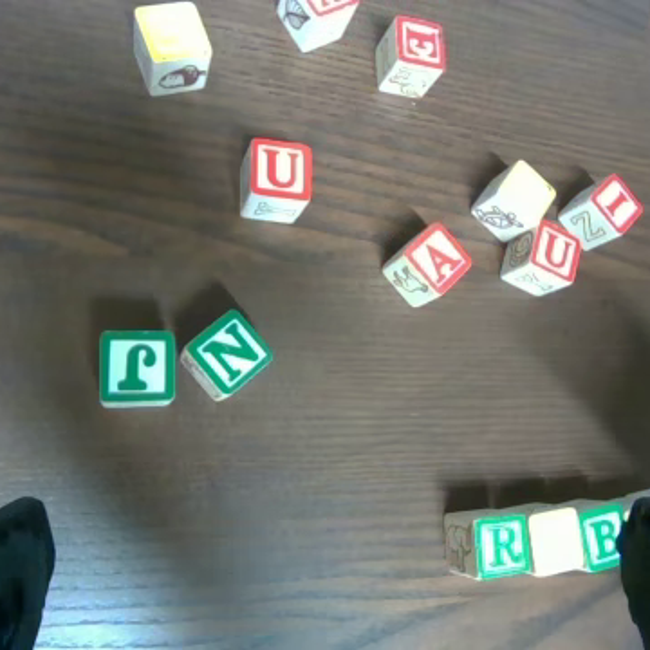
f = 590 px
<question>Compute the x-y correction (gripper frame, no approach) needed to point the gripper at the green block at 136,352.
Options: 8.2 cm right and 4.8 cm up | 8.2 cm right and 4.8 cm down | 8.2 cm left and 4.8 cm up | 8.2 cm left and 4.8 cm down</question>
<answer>8.2 cm left and 4.8 cm down</answer>
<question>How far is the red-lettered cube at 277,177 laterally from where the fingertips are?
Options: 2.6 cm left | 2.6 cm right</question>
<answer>2.6 cm left</answer>
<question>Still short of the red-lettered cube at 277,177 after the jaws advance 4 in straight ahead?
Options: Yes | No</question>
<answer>Yes</answer>
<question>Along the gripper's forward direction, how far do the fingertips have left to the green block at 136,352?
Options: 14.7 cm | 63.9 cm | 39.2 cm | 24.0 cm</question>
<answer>14.7 cm</answer>
